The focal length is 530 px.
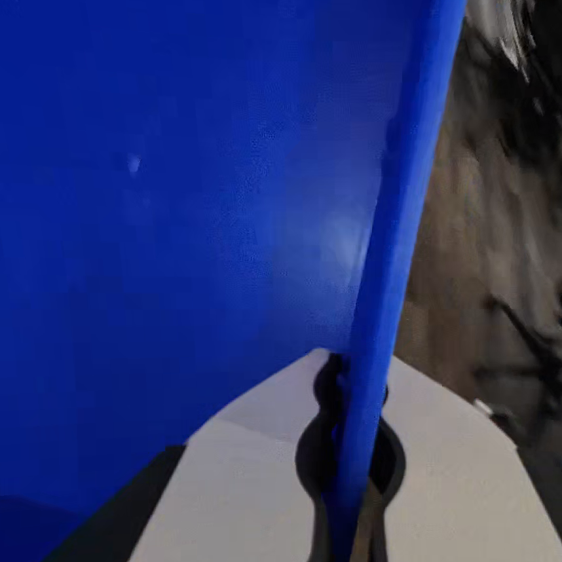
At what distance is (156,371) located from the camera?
19.0 centimetres

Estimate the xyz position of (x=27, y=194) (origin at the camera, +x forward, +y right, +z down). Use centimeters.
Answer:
(20.2, -8.3, -2.5)

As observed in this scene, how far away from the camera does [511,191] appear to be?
114.51 inches

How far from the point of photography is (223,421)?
0.10 metres

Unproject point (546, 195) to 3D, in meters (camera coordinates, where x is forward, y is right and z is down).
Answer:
(3.256, 1.644, -0.513)

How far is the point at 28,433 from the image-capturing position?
0.644 feet

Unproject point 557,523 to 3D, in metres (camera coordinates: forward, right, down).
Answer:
(0.069, 0.041, 0.036)

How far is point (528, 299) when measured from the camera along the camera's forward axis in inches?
102.95

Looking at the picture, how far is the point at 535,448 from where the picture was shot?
6.991 feet

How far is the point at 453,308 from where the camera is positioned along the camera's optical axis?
2.14 meters

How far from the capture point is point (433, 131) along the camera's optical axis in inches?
3.70

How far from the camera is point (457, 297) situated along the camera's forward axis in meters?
2.19

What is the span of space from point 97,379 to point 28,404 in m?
0.03
